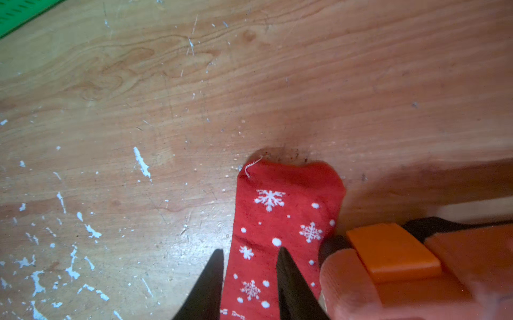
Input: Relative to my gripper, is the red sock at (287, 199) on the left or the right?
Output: right
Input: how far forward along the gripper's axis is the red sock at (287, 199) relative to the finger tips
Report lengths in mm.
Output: 46 mm
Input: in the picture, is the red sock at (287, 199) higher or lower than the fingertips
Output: higher
